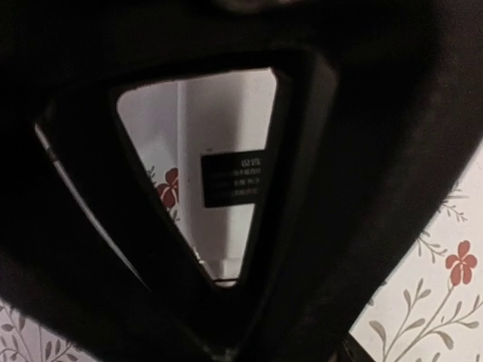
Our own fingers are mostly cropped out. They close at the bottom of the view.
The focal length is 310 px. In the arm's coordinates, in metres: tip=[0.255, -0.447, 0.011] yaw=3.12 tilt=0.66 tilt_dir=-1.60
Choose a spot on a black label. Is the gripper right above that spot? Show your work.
Black label: pixel (231, 175)
Spot straight below the gripper: (258, 343)
Offset right in the picture ≈ -0.008 m
Offset up in the picture ≈ 0.058 m
Picture right, in the arm's axes = (cos(yaw), sin(yaw)) = (cos(3.12), sin(3.12)) = (-1.000, 0.022)
Picture up, in the arm's axes = (-sin(yaw), cos(yaw)) = (-0.022, -1.000)
Move = offset right × picture right + offset up × picture up = -0.008 × (-1.000, 0.022) + 0.058 × (-0.022, -1.000) = (0.007, -0.058) m
New position = tip + move = (0.255, -0.447) + (0.007, -0.058) = (0.262, -0.505) m
Length of the move = √(0.007² + (-0.058)²) = 0.058 m
Lined up (within 0.02 m)? 0.058 ≥ 0.02, so no
